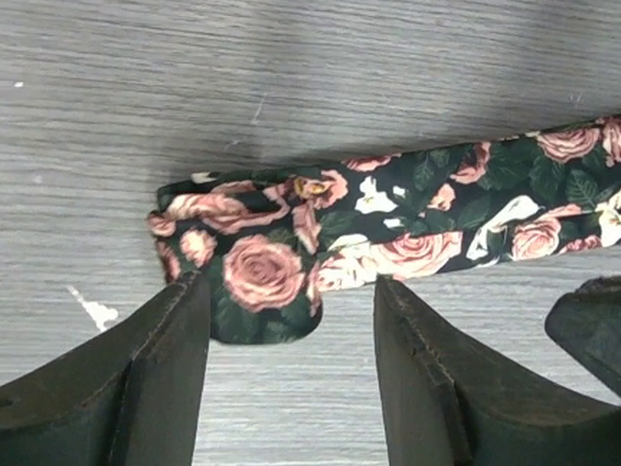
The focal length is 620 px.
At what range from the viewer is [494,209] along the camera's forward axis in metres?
0.219

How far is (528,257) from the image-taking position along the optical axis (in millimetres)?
238

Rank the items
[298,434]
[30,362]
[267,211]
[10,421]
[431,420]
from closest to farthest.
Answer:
[10,421], [431,420], [267,211], [30,362], [298,434]

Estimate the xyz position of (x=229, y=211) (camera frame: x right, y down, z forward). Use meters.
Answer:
(-0.023, -0.006, 0.176)

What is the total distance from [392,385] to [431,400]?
0.035 meters

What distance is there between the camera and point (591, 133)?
215 millimetres

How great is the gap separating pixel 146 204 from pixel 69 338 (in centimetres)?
5.9

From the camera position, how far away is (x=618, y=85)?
22.0 cm

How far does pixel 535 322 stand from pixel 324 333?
0.089 meters

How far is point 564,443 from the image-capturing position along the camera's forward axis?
45 millimetres

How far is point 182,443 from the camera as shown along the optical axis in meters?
0.117

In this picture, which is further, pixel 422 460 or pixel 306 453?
pixel 306 453

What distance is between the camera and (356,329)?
24.4 centimetres

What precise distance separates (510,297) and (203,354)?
0.150 meters

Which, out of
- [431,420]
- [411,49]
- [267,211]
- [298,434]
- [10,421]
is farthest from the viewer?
[298,434]

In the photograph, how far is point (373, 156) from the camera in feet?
0.704

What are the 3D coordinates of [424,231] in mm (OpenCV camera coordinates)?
(40, -1, 219)

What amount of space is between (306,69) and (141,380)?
134 millimetres

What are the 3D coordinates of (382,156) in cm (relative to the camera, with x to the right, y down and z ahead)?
(2.4, -2.5, 20.7)

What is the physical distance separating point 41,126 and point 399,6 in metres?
0.119

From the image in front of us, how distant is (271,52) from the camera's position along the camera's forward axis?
0.638ft

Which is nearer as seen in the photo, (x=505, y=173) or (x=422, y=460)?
(x=422, y=460)

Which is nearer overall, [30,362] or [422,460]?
[422,460]
